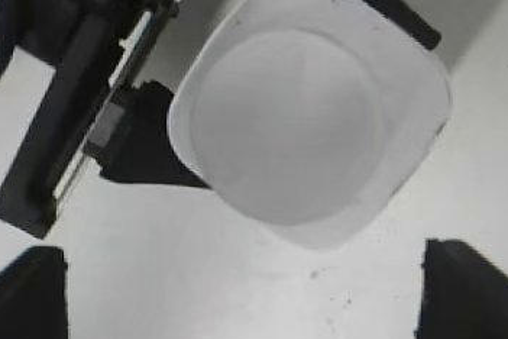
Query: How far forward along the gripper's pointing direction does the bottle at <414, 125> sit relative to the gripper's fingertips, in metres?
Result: Looks like 0.053 m.
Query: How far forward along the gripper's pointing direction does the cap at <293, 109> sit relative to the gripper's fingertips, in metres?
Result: Looks like 0.035 m.
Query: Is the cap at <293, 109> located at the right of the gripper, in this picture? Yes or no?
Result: yes
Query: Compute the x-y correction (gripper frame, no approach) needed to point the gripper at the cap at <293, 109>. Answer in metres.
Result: Go 0.011 m to the right and 0.020 m up.
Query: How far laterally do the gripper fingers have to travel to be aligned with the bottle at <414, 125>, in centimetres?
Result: Looks like 4.1 cm to the right.
